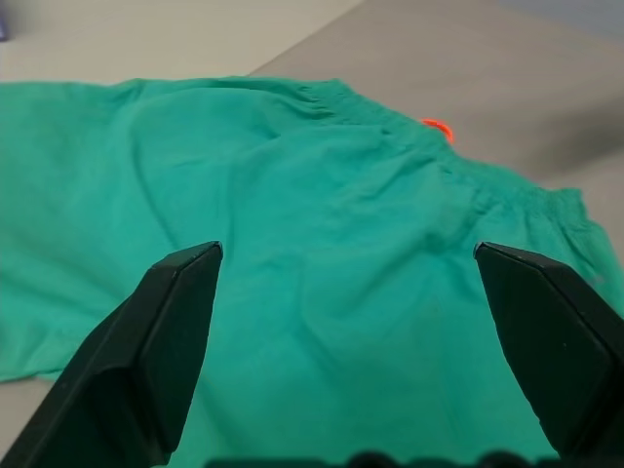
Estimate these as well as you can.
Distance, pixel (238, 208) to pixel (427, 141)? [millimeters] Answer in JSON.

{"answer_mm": 147}

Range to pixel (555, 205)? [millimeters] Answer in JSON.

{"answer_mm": 256}

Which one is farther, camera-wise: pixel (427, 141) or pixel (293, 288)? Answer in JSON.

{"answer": "pixel (427, 141)"}

